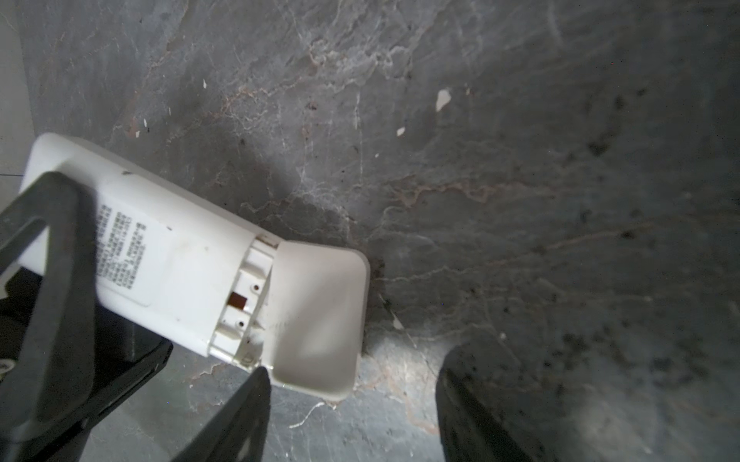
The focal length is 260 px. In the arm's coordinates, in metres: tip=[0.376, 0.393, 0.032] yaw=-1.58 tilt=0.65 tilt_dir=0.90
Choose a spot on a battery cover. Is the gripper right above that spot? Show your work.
Battery cover: pixel (320, 312)
Going straight down, the gripper lands at: (352, 379)
Error right in the image ≈ -0.012 m
Error up in the image ≈ 0.022 m
Image right, in the arm's axes = (cos(yaw), sin(yaw)) = (cos(-1.58), sin(-1.58)) = (-0.009, -1.000)
Image up, in the arm's axes = (-sin(yaw), cos(yaw)) = (1.000, -0.009)
Move = error right × image right + error up × image up = -0.012 × (-0.009, -1.000) + 0.022 × (1.000, -0.009) = (0.022, 0.012) m
Goal = tip + move = (0.376, 0.393) + (0.022, 0.012) = (0.398, 0.405) m
Length of the move = √(0.022² + 0.012²) = 0.025 m
Lined up (within 0.02 m)? 0.025 ≥ 0.02, so no
